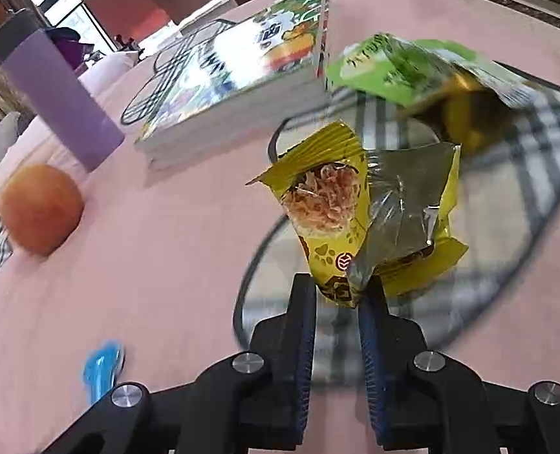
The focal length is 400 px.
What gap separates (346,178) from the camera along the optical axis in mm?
109

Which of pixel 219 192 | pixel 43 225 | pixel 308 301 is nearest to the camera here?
pixel 308 301

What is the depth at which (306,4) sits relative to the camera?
0.867ft

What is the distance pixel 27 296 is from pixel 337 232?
28.7cm

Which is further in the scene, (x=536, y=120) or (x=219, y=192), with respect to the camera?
(x=219, y=192)

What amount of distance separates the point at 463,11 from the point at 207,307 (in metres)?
0.228

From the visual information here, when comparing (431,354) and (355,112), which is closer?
(431,354)

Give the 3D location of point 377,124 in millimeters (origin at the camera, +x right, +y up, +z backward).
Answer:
(43, 45, -168)

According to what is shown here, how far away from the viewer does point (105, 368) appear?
0.561ft

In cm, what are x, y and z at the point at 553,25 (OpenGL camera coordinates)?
(69.3, 50.6, -74.9)

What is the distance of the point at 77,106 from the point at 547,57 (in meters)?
0.374

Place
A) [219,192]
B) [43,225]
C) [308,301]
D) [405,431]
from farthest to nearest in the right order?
[43,225] → [219,192] → [308,301] → [405,431]

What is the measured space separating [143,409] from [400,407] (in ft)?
0.163

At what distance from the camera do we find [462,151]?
0.132 metres

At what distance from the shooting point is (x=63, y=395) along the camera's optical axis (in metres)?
0.184

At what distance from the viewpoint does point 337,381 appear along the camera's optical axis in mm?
114

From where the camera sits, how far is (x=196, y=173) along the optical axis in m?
0.230

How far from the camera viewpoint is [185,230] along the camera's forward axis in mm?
202

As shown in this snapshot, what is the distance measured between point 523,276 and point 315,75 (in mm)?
150

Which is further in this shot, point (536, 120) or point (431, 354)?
point (536, 120)

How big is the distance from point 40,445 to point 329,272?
0.199 m

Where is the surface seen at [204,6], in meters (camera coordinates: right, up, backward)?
(-0.611, 1.626, -2.647)

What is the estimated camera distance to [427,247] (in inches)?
4.04
